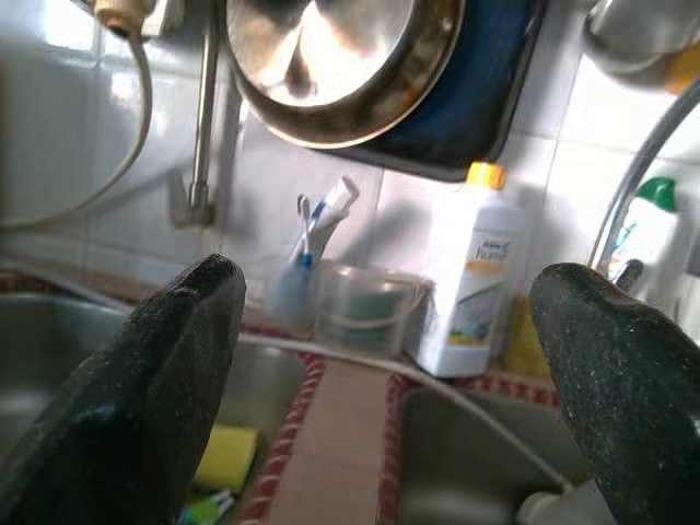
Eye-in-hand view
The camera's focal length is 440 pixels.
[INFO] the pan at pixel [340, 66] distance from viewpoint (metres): 0.435
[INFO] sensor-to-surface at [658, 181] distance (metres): 0.452
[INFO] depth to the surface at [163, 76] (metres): 0.543
